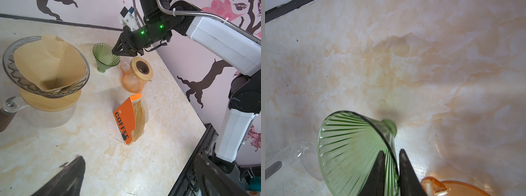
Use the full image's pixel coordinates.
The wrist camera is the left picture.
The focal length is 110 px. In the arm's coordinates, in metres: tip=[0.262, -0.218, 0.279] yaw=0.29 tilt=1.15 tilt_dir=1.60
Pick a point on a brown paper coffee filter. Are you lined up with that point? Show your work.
Brown paper coffee filter: at (48, 60)
Spot straight below the gripper: (84, 177)
Offset right in the picture ≈ -0.126 m
Offset up in the picture ≈ 0.157 m
Picture right, in the arm's axes = (cos(yaw), sin(yaw)) = (cos(0.29), sin(0.29)) = (0.958, 0.286)
Picture up, in the arm's axes = (-sin(yaw), cos(yaw)) = (-0.286, 0.958)
Move = offset right × picture right + offset up × picture up = -0.126 × (0.958, 0.286) + 0.157 × (-0.286, 0.958) = (-0.166, 0.114) m
New position = tip + move = (0.262, -0.218) + (-0.166, 0.114) = (0.096, -0.104) m
Distance to move = √((-0.166)² + 0.114²) = 0.201 m
Lined up (within 0.02 m)? 0.201 ≥ 0.02, so no
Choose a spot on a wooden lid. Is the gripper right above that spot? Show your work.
Wooden lid: at (138, 74)
Spot straight below the gripper: (84, 177)
Offset right in the picture ≈ 0.093 m
Offset up in the picture ≈ 0.288 m
Picture right, in the arm's axes = (cos(yaw), sin(yaw)) = (cos(0.29), sin(0.29)) = (0.958, 0.286)
Picture up, in the arm's axes = (-sin(yaw), cos(yaw)) = (-0.286, 0.958)
Move = offset right × picture right + offset up × picture up = 0.093 × (0.958, 0.286) + 0.288 × (-0.286, 0.958) = (0.007, 0.303) m
New position = tip + move = (0.262, -0.218) + (0.007, 0.303) = (0.269, 0.085) m
Distance to move = √(0.007² + 0.303²) = 0.303 m
Lined up (within 0.02 m)? 0.303 ≥ 0.02, so no
